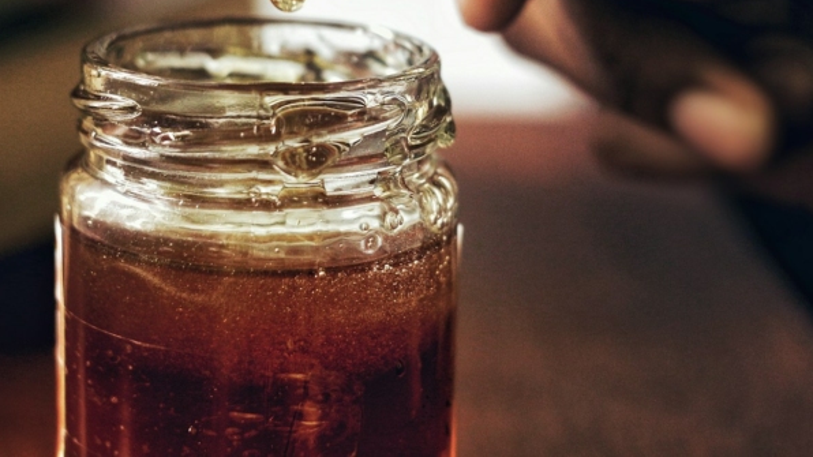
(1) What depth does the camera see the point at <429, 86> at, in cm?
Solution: That's 25.0 centimetres.
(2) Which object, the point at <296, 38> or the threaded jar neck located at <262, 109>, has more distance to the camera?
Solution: It would be the point at <296, 38>.
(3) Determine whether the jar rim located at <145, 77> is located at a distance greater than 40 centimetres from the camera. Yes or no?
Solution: no
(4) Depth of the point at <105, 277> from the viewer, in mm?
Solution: 241 millimetres.
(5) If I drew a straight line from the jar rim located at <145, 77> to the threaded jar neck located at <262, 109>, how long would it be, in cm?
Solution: Looks like 1.8 centimetres.
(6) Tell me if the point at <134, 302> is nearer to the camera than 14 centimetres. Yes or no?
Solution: no
